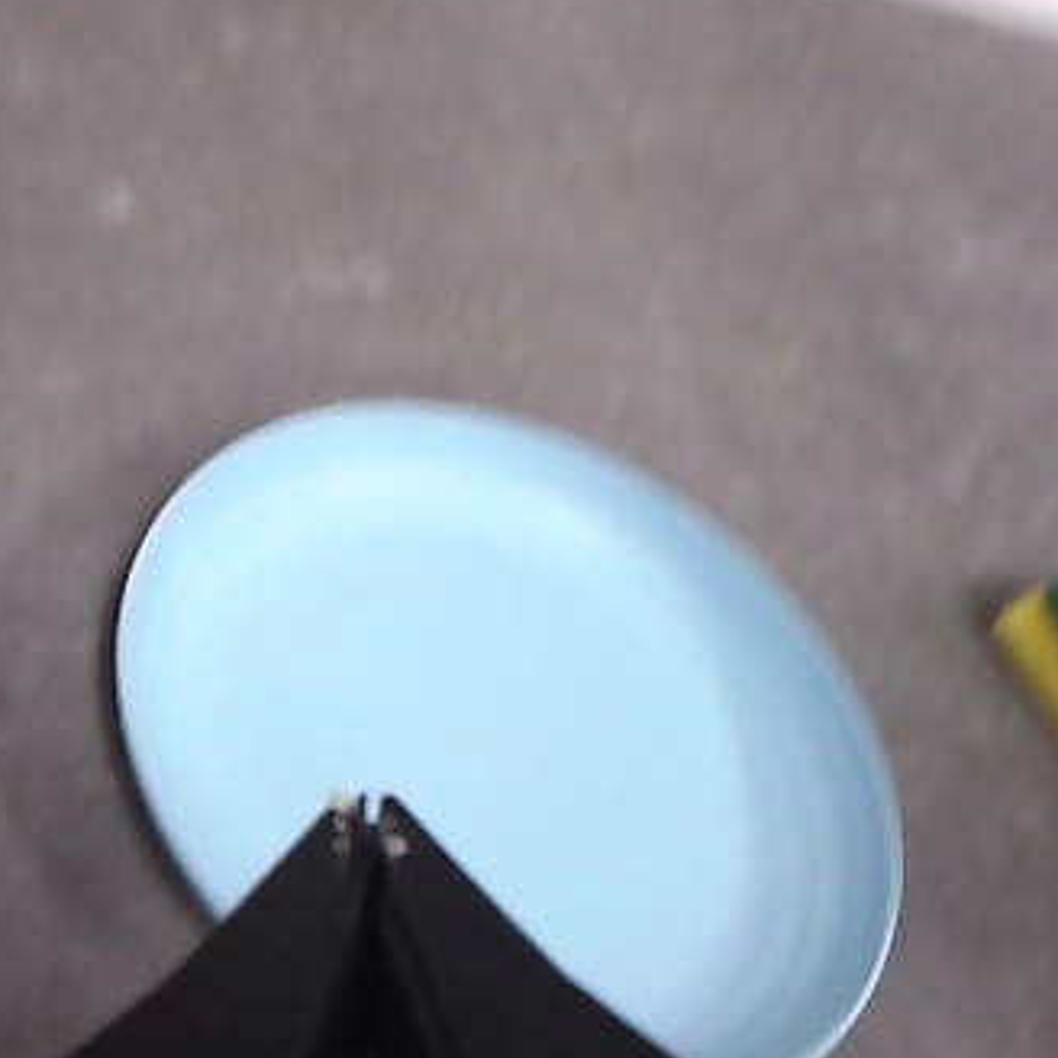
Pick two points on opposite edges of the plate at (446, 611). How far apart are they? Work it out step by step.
True size ~ 21.1 cm
Edges: (127, 578), (897, 855)
Apparent size = sqrt((897 - 127)**2 + (855 - 578)**2) = 818 px
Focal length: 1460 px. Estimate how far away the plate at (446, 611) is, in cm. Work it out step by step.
Depth = focal length * true size / apparent size = 1460 * 21.1 / 818 = 37.7 cm
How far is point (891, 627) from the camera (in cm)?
47.2
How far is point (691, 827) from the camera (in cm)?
37.8
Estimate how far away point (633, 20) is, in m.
0.70
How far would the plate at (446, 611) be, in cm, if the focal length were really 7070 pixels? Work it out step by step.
Depth = focal length * true size / apparent size = 7070 * 21.1 / 818 = 182.4 cm
